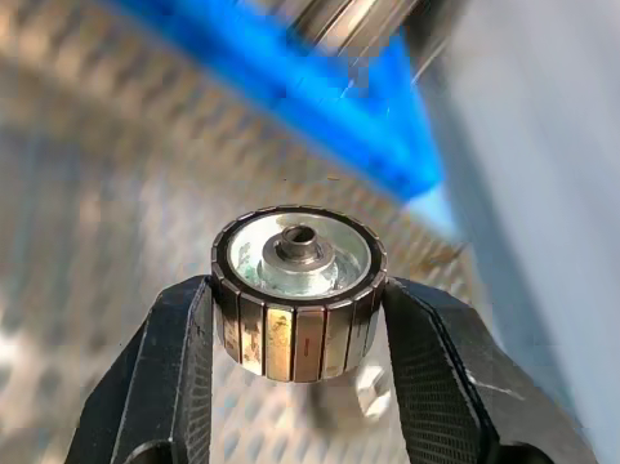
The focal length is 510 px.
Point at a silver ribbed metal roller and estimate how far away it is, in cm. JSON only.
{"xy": [298, 271], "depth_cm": 9.6}
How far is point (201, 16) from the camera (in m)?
0.202
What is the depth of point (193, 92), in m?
0.234
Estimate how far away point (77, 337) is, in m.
0.166
